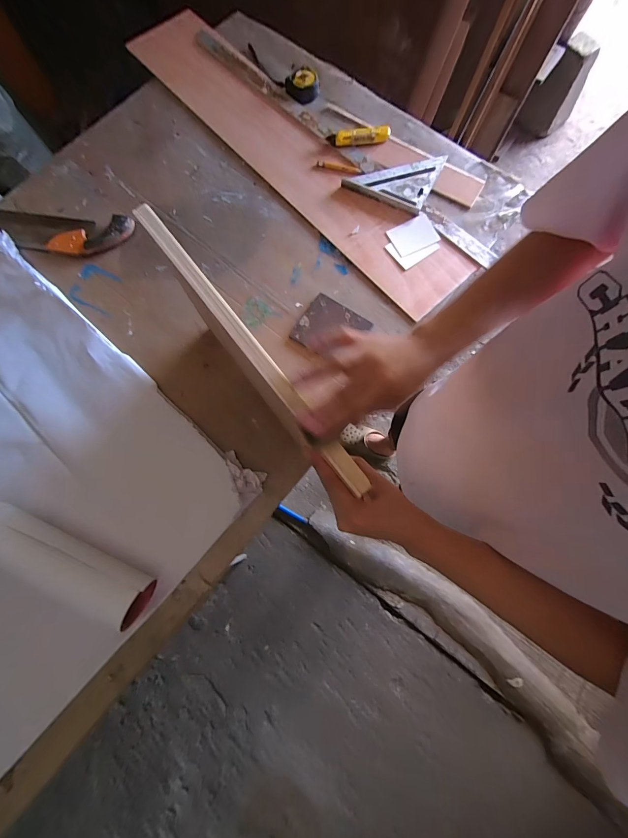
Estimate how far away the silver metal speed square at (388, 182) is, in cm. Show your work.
Endpoints: (341, 185), (446, 160)
Real span ≈ 23.8 cm
Span in the image = √((446 − 341)² + (185 − 160)²) = 108 px
Focal length ≈ 330 px
Depth = focal length × real span ÷ span in the image = 330 × 23.8 ÷ 108 = 72.7 cm
